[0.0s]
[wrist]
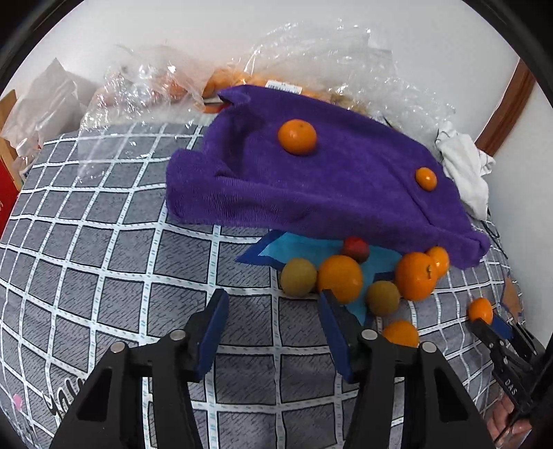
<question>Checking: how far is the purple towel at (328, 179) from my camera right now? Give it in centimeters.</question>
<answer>~20.5cm</answer>
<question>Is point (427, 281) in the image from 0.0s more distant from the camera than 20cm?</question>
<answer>no</answer>
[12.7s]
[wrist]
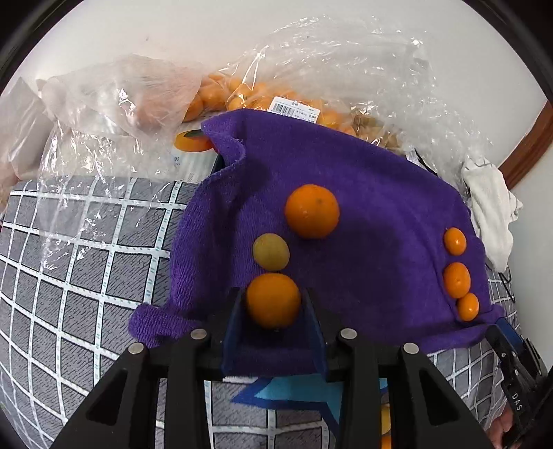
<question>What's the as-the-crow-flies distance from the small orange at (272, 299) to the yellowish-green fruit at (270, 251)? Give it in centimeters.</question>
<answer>~3.5cm</answer>
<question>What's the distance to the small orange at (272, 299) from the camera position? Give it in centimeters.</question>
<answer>~10.9cm</answer>
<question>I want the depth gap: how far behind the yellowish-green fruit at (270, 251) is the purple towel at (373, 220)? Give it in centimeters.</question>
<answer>~5.8cm</answer>
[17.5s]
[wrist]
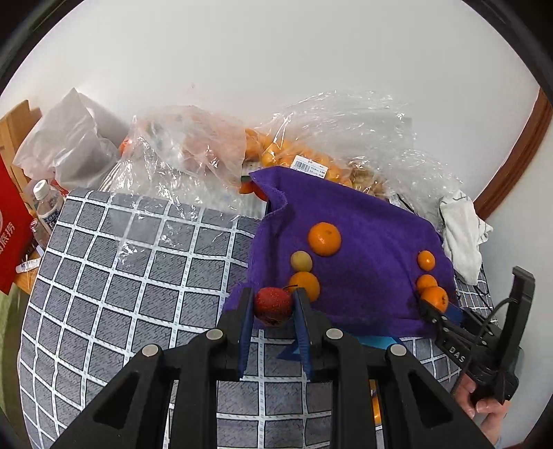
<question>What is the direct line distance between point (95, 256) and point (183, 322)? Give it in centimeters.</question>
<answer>~13.1cm</answer>
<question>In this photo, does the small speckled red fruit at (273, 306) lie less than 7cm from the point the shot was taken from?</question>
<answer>no</answer>
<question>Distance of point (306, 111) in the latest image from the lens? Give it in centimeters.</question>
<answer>~30.7cm</answer>
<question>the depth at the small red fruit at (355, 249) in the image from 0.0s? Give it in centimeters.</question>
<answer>~15.0cm</answer>
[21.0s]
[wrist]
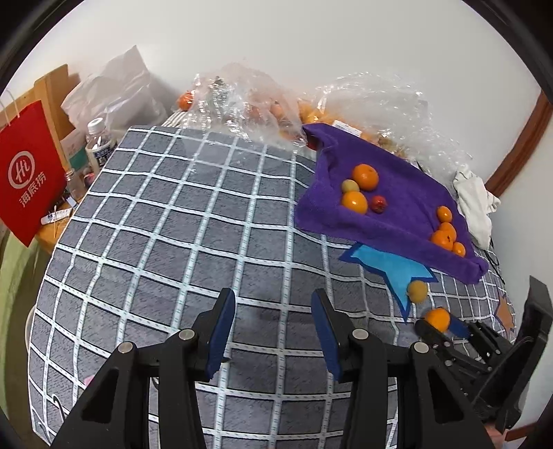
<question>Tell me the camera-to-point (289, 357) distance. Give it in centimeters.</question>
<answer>~15.1cm</answer>
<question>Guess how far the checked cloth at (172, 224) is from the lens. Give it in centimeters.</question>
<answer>~19.1cm</answer>
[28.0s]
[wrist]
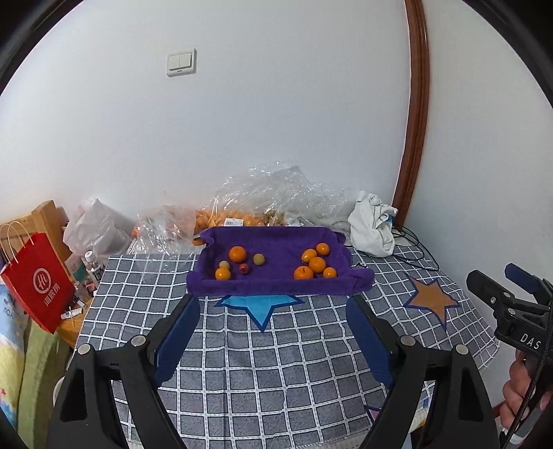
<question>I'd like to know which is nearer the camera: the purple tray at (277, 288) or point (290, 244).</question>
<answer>the purple tray at (277, 288)</answer>
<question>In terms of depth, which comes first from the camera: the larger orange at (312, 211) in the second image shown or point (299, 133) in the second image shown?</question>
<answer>the larger orange at (312, 211) in the second image shown</answer>
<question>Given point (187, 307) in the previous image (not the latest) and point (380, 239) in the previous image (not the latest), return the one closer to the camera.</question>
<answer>point (187, 307) in the previous image (not the latest)</answer>
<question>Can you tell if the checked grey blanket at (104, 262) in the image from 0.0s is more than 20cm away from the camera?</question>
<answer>no</answer>
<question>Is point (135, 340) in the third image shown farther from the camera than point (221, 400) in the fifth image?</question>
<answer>no</answer>
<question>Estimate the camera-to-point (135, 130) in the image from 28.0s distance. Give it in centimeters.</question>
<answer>~49.9cm</answer>
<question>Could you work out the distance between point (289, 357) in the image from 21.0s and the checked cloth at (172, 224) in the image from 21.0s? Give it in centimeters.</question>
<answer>~16.0cm</answer>
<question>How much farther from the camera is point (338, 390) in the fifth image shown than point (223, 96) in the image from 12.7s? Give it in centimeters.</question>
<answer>4.3cm</answer>
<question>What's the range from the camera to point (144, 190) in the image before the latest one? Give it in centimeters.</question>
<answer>~20.3cm</answer>
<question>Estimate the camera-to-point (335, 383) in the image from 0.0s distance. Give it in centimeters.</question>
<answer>~11.3cm</answer>
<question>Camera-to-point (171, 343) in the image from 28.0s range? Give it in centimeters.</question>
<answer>~7.4cm</answer>
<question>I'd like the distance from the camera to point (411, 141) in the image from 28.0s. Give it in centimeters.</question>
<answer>~60.2cm</answer>
